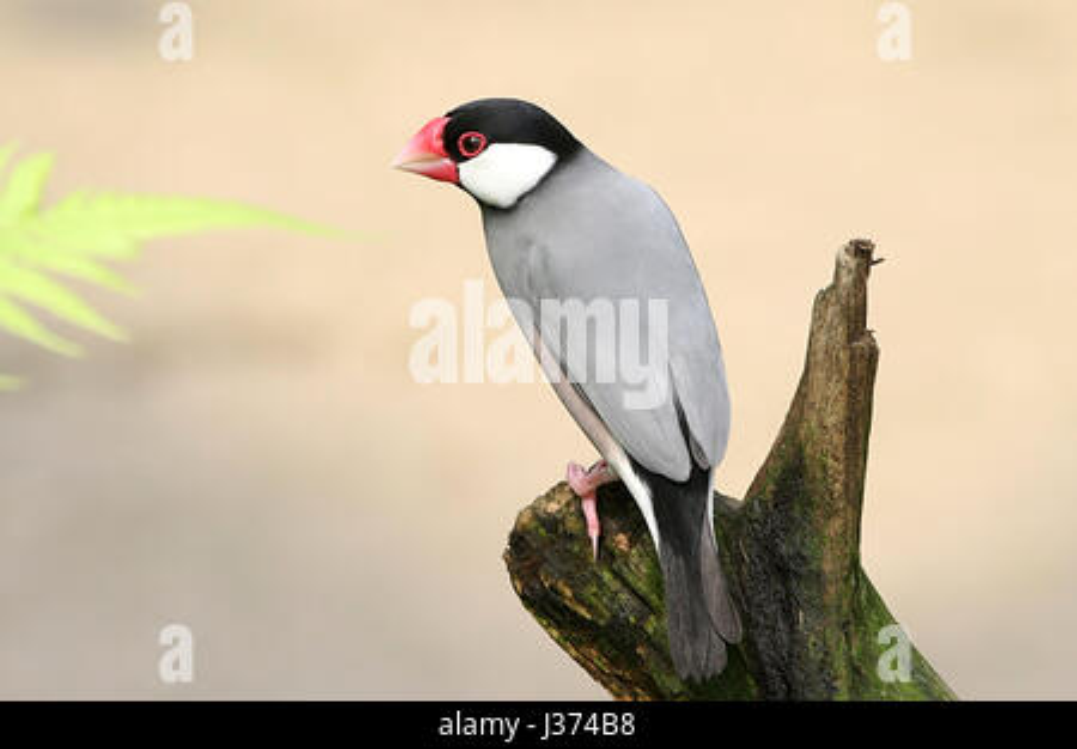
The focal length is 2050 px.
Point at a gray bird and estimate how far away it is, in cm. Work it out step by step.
Pixel: (568, 295)
Endpoints: (501, 99), (740, 635)
Apparent size = √((740 - 501)² + (635 - 99)²) = 587 px
True size ≈ 12.8 cm
Depth = focal length · true size / apparent size = 2050 · 12.8 / 587 = 44.7 cm
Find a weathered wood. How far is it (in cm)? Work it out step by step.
Pixel: (755, 546)
Endpoints: (597, 680), (874, 379)
Apparent size = √((874 - 597)² + (680 - 379)²) = 409 px
True size ≈ 9.0 cm
Depth = focal length · true size / apparent size = 2050 · 9.0 / 409 = 45.1 cm
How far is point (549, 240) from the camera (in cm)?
45.9
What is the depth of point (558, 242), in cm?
45.7
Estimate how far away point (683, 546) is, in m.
0.42
